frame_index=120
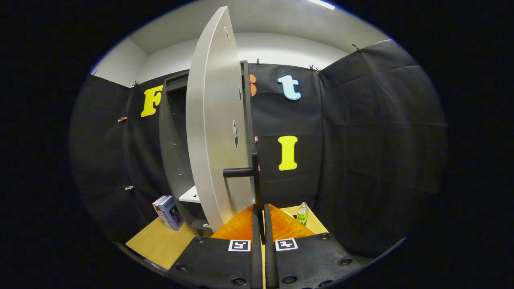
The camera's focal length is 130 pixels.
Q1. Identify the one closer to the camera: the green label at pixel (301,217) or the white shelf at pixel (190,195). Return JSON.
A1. {"answer": "white shelf"}

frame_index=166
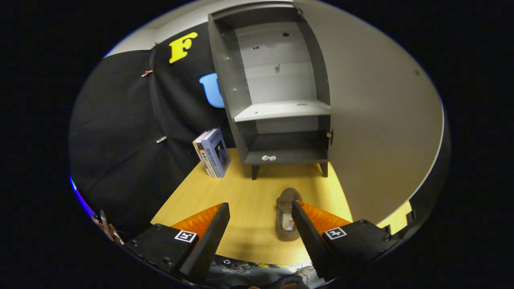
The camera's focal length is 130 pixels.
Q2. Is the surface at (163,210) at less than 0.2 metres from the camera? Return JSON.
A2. {"answer": false}

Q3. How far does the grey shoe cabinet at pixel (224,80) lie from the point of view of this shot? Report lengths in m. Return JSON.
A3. {"answer_m": 0.357}

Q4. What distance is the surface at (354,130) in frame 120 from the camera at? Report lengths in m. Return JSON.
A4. {"answer_m": 0.724}

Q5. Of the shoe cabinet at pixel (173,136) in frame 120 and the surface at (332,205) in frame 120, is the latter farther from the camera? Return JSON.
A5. {"answer": true}

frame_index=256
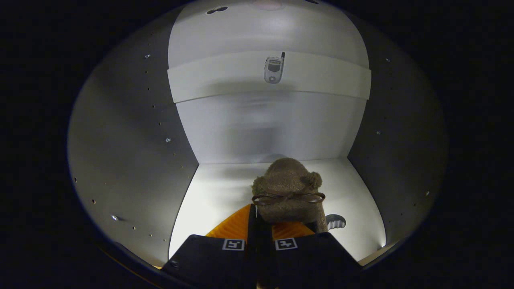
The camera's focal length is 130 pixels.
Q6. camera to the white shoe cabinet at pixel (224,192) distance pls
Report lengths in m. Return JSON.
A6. {"answer_m": 0.195}

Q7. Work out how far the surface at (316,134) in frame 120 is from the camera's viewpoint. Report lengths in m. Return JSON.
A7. {"answer_m": 1.043}

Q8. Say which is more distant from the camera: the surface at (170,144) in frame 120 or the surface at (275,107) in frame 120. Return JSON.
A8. {"answer": "surface at (275,107) in frame 120"}

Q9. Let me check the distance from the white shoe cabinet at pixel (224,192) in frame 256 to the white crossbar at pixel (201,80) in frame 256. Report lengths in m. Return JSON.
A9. {"answer_m": 0.198}

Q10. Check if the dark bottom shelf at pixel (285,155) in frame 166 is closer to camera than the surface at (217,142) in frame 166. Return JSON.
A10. {"answer": true}

